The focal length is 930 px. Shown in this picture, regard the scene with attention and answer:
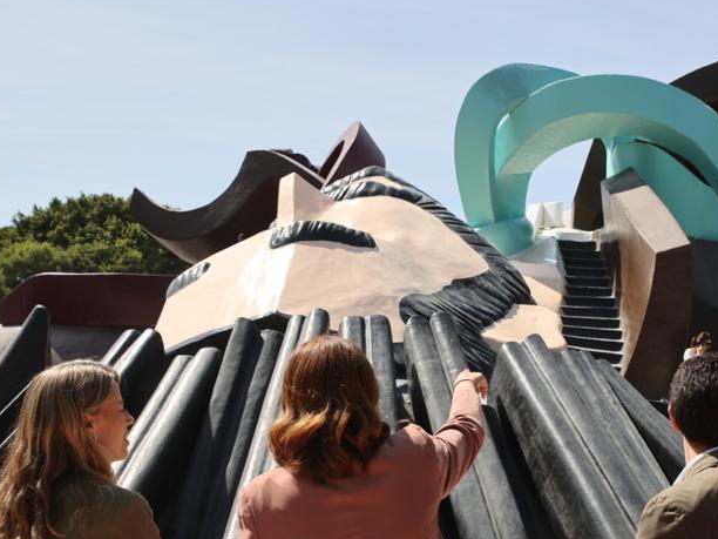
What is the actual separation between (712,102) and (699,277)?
9.95 feet

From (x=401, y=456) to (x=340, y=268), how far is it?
577cm

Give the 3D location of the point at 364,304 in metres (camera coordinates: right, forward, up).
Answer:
(0.04, 6.99, -0.27)

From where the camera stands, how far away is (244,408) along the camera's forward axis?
3.81 m

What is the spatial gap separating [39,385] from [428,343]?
2818 millimetres

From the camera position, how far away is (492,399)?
3.95 metres

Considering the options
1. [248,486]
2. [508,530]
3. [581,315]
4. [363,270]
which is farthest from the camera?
[581,315]

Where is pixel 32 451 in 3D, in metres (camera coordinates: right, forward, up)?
(-0.59, 1.69, -0.33)

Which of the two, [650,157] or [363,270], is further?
[650,157]

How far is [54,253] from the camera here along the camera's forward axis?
3830cm

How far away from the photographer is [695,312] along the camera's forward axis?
12.0m

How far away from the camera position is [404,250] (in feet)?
27.0

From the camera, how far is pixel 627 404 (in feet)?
12.8

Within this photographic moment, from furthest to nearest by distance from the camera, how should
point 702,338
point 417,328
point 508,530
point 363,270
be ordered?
point 363,270, point 702,338, point 417,328, point 508,530

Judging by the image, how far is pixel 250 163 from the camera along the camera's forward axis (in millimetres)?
19517

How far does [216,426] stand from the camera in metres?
3.67

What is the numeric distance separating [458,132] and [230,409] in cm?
977

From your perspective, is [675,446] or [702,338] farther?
[702,338]

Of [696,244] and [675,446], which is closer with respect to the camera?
[675,446]

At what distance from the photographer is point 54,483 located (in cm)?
169

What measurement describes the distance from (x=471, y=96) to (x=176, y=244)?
9522 mm

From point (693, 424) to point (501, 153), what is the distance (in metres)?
11.8

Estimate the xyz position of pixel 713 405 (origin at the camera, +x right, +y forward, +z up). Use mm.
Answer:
(649, 1658, -249)
